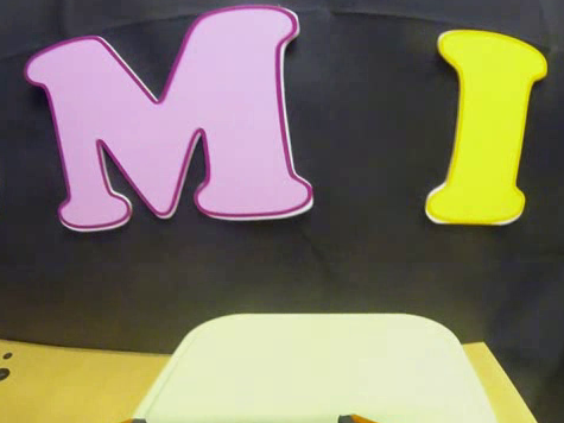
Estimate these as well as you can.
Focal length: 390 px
Along the viewing direction, how far away is the closed lid at (x=306, y=384)?

About 7.9 inches

Along the viewing direction, how far away is pixel (x=341, y=11)?

About 15.3 inches

Along the viewing direction, how far away is pixel (x=135, y=84)?

About 16.3 inches

Along the viewing direction, how far away is pixel (x=292, y=36)?

About 15.7 inches

Along the viewing direction, how far away is pixel (x=31, y=260)?

About 20.3 inches

Along the viewing direction, how far away is pixel (x=293, y=196)?

About 18.5 inches

